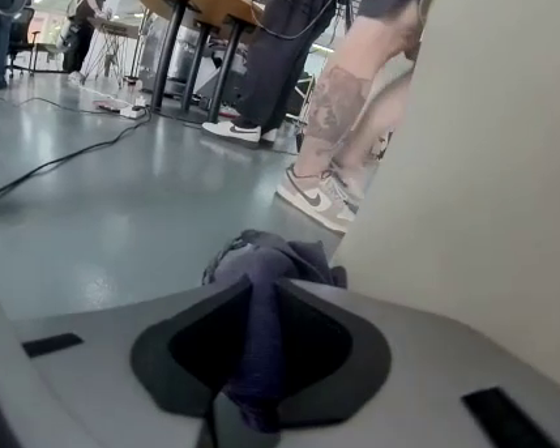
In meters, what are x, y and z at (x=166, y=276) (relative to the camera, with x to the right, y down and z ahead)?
(-0.149, 0.075, 0.242)

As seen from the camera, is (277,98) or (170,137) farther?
(277,98)

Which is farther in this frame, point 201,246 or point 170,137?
point 170,137

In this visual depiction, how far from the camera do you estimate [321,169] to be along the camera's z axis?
1.636 feet

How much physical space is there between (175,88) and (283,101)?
1641 mm

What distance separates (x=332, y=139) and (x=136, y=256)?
0.45m

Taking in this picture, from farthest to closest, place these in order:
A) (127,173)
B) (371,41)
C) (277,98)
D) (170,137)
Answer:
(277,98), (170,137), (127,173), (371,41)

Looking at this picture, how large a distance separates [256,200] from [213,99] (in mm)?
1061

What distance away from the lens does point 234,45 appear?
92.2 centimetres

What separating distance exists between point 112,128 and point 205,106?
54.68 inches

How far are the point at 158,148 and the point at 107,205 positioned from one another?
0.37m

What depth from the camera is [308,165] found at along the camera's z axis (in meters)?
0.49

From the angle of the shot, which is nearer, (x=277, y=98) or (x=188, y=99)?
(x=277, y=98)

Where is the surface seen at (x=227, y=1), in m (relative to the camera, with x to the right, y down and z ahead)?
(-0.247, -1.119, 0.588)

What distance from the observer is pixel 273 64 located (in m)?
0.69

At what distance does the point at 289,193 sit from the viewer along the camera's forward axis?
54.3 cm

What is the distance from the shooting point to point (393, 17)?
23.7 centimetres

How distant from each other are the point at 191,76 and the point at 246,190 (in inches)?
54.93

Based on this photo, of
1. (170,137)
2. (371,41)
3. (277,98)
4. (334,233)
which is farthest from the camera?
(277,98)

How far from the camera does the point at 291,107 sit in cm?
219.6

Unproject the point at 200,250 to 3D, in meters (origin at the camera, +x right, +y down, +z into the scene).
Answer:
(-0.127, 0.045, 0.306)

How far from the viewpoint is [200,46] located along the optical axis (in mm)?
1059

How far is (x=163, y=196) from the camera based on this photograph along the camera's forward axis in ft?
1.22
